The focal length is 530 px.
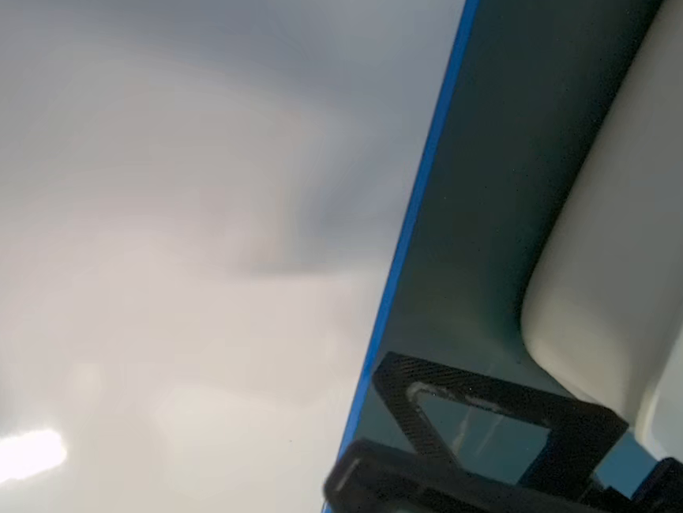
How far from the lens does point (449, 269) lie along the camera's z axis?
8.90 inches

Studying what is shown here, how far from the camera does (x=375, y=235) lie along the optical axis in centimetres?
18.0

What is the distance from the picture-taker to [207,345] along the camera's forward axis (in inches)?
5.55

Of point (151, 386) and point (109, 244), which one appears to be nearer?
point (109, 244)

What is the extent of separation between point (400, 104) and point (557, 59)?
102mm

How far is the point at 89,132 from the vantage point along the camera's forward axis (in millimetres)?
99

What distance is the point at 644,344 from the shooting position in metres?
0.235

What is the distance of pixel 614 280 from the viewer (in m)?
0.247

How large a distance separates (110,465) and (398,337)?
0.388 feet

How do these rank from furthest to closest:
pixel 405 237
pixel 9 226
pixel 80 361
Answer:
pixel 405 237, pixel 80 361, pixel 9 226

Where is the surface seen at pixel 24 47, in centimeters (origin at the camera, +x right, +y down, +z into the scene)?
(-5.6, -3.4, 8.5)

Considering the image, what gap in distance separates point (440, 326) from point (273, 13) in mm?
152

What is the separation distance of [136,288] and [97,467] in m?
0.046

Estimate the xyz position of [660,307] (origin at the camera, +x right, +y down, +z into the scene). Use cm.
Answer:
(12.5, 1.9, 23.4)

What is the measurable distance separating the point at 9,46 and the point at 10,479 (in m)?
0.087

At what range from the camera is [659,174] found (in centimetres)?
25.0

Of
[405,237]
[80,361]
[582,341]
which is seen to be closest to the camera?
[80,361]

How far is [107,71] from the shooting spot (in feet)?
0.319

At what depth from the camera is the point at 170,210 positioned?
11.8 centimetres

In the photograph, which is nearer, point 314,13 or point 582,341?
point 314,13

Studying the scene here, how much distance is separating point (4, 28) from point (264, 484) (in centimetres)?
15.3

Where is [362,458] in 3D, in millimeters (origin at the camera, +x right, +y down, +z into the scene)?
(4, 45, 129)

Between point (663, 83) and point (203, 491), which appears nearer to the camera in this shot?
point (203, 491)
